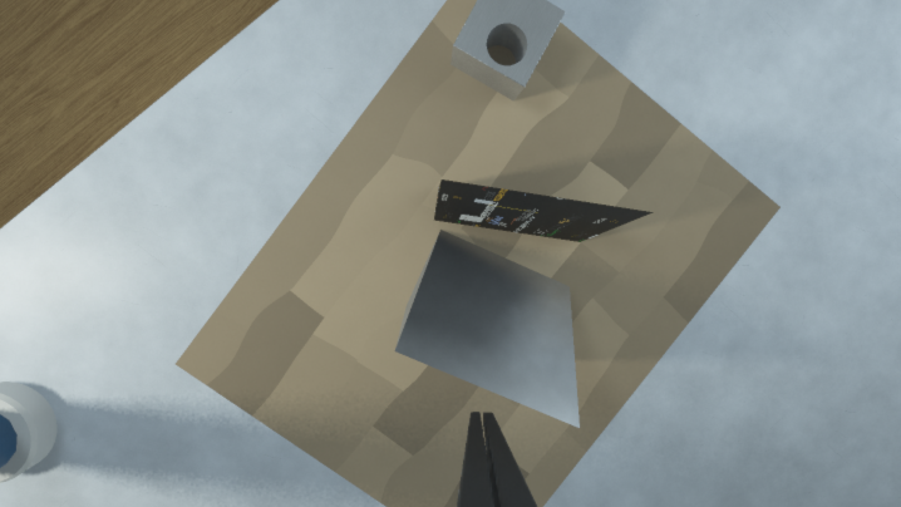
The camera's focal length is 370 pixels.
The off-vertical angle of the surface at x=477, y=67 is 1 deg.
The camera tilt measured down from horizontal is 82 deg.
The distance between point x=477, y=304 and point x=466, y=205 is 84 millimeters.
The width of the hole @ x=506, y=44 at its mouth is 35 millimeters.
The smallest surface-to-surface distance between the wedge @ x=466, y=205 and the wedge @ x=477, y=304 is 8 millimeters.
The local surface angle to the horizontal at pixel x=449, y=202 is 74 deg.
